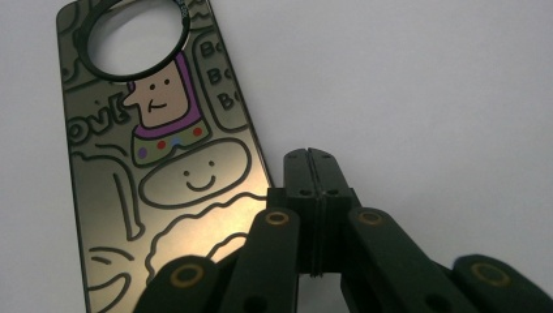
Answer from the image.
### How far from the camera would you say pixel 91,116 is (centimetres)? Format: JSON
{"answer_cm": 13.0}

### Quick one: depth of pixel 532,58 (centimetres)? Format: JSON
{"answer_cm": 12.5}

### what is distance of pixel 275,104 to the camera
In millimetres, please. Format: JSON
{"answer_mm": 132}

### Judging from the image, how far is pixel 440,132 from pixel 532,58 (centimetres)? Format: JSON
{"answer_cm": 5.6}

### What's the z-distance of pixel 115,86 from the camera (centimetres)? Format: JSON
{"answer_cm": 13.3}

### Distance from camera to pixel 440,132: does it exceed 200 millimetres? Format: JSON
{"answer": false}

